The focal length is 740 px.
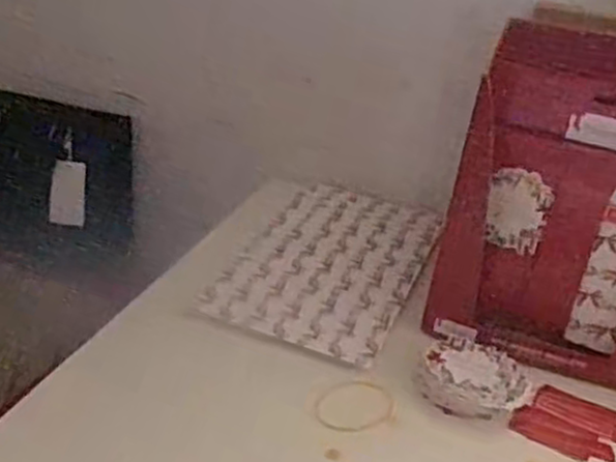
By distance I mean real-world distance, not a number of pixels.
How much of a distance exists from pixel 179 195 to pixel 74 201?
0.144 metres

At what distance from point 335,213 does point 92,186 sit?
1.181 feet

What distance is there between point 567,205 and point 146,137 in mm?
595

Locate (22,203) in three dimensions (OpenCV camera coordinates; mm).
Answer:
(-371, -36, 945)

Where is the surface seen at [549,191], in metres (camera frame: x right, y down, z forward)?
(0.199, -0.033, 0.622)

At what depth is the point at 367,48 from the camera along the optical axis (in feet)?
2.905

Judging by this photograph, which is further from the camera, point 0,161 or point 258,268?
point 0,161

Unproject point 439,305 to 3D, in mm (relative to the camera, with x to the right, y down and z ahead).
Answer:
(115, 65, 659)

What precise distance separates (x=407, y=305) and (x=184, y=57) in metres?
0.452

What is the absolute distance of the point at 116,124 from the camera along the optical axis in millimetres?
991

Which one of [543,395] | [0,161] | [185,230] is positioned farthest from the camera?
[185,230]

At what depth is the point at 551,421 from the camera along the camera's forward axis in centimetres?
58.9

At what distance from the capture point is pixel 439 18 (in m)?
0.849

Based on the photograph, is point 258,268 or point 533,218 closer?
point 533,218

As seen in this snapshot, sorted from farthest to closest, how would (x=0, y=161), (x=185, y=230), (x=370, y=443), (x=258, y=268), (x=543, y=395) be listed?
(x=185, y=230) > (x=0, y=161) > (x=258, y=268) > (x=543, y=395) > (x=370, y=443)

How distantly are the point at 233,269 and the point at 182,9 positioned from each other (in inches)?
14.14

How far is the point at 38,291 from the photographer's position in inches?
38.58

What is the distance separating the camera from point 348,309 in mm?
692

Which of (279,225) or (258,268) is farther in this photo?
(279,225)

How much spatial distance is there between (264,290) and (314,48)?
1.115 feet

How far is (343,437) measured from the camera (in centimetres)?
55.8

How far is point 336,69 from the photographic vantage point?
90.3 centimetres

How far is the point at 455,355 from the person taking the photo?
617 millimetres
